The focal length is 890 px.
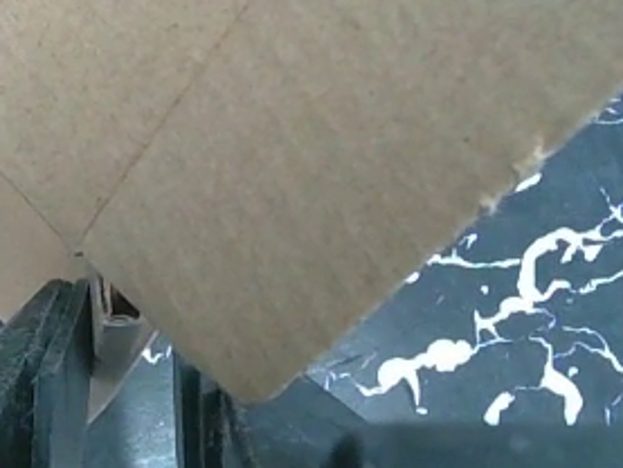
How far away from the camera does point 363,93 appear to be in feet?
0.245

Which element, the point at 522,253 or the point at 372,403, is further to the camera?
the point at 522,253

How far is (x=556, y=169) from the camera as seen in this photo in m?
0.281

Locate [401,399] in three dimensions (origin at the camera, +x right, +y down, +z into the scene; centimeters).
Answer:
(2.3, 4.4, 24.4)

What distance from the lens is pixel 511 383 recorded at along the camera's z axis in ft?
0.835

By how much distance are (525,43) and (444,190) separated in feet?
0.046

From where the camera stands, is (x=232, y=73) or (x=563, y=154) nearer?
(x=232, y=73)

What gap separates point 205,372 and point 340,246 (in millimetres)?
25

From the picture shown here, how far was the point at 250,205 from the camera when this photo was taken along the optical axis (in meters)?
0.085

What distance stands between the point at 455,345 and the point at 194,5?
188mm

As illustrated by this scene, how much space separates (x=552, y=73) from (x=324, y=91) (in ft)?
0.061

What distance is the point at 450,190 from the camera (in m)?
0.075

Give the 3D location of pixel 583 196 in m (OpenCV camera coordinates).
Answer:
(0.081, -0.011, 0.281)

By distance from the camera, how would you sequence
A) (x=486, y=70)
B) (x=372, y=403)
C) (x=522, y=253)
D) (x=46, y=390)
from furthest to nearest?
(x=522, y=253)
(x=372, y=403)
(x=46, y=390)
(x=486, y=70)

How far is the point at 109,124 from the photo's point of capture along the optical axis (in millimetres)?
89

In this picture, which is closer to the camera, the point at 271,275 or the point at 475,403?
the point at 271,275

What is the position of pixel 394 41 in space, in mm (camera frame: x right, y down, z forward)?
(6, -15, 72)

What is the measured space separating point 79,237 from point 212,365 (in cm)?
2.1

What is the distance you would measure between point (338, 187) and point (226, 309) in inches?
0.81

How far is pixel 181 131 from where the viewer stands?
0.085 m

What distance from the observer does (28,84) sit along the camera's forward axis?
3.65 inches

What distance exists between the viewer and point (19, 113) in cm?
9.5

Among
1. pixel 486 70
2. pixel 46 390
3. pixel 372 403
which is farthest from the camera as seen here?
pixel 372 403
